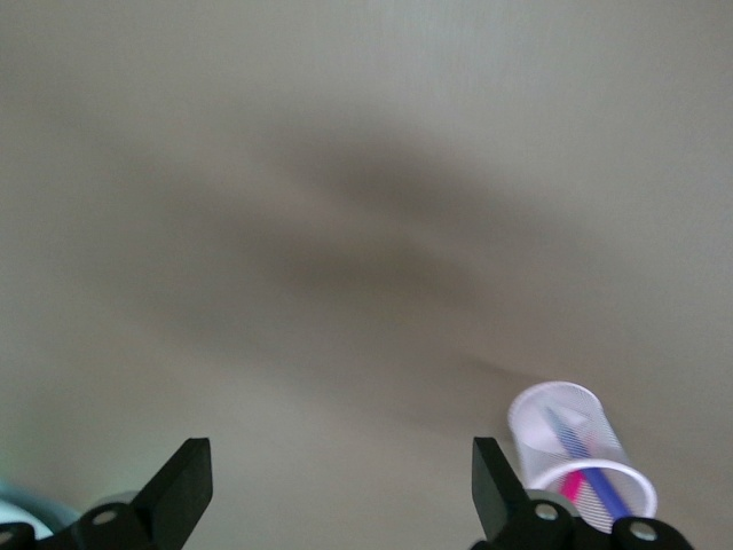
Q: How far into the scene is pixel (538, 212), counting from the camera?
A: about 33.5 cm
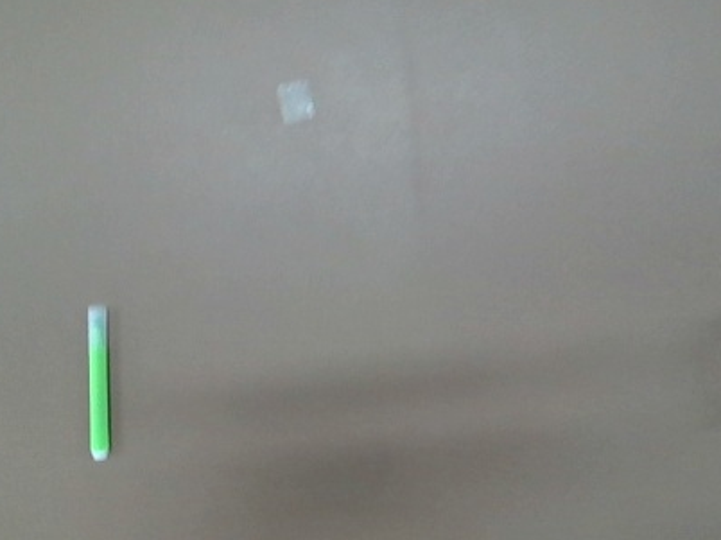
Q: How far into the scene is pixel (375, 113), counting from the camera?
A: about 56.9 cm
